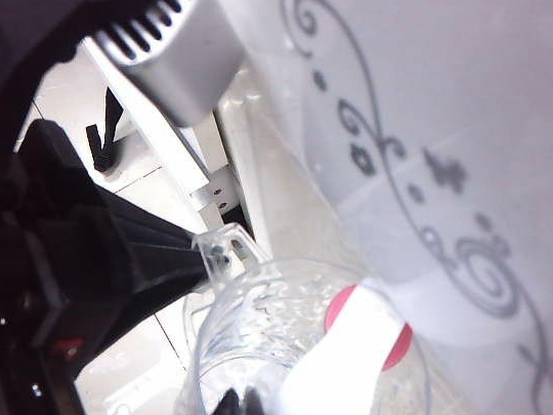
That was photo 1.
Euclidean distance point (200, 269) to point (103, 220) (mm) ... 43
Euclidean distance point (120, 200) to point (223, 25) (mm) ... 94
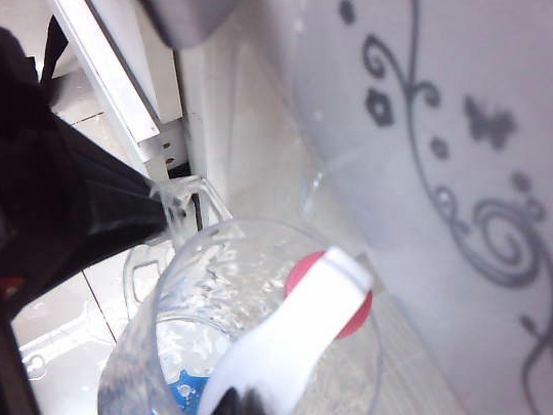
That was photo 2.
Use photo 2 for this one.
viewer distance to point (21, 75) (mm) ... 123
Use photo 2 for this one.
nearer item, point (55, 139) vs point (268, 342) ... point (268, 342)
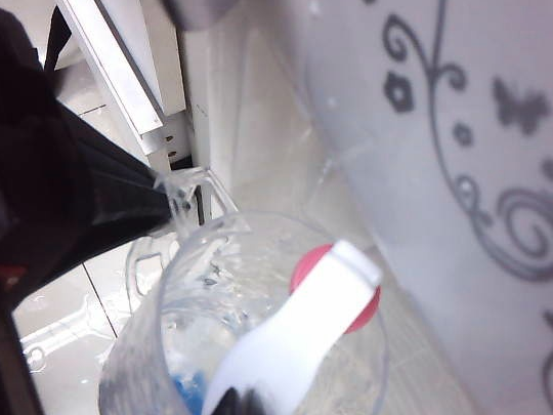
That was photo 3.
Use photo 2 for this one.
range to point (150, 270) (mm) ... 245
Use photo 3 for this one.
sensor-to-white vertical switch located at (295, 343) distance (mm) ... 95
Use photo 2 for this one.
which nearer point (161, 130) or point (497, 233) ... point (497, 233)
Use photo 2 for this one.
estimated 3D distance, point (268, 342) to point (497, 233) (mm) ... 58
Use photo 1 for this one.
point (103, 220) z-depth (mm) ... 142
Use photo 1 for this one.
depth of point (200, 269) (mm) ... 172
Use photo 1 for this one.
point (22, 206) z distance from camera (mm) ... 138
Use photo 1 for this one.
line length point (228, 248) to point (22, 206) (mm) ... 73
